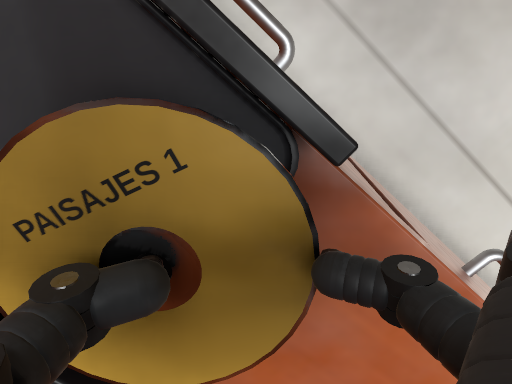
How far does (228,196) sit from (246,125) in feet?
0.139

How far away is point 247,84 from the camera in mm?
121

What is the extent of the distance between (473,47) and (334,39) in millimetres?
238

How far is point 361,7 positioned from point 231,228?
57.3 cm

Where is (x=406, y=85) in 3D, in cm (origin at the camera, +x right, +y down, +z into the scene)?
(26.3, -18.6, 61.8)

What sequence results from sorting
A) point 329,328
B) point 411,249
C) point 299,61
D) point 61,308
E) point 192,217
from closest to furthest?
point 61,308 < point 192,217 < point 411,249 < point 329,328 < point 299,61

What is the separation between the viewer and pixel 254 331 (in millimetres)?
137

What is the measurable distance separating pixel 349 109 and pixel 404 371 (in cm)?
48.5

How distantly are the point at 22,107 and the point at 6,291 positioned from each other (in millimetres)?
70

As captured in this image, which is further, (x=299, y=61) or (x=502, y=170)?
(x=502, y=170)

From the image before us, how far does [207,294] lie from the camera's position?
12.9 centimetres

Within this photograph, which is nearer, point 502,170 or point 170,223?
point 170,223

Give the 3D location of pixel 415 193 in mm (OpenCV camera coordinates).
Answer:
(317, 3, 701)

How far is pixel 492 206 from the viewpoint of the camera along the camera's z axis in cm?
71.8

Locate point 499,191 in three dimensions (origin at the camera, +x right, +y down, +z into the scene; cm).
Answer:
(48.6, -0.1, 70.5)

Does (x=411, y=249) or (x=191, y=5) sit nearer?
(x=191, y=5)

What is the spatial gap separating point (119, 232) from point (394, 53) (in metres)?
0.607

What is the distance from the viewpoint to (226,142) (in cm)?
10.7

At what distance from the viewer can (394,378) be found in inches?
9.19

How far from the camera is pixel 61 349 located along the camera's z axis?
0.092m

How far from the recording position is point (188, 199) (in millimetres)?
114

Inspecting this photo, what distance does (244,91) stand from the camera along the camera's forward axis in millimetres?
136

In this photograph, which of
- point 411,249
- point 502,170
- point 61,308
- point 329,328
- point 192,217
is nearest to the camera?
point 61,308
